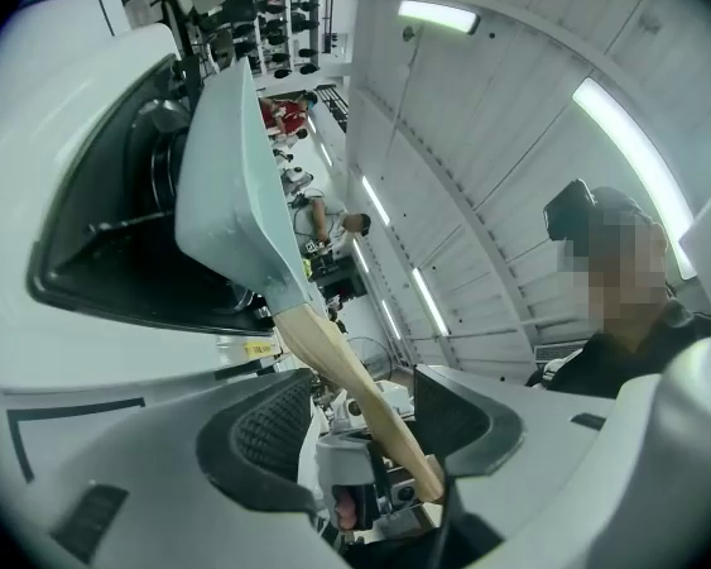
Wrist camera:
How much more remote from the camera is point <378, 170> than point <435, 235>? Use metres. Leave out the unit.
0.69

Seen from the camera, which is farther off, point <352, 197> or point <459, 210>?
point <352, 197>

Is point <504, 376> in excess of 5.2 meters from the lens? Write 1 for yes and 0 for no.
0

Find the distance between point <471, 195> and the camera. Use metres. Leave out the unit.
1.87

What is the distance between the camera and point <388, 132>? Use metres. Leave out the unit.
2.63

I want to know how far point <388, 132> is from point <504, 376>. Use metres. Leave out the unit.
4.25

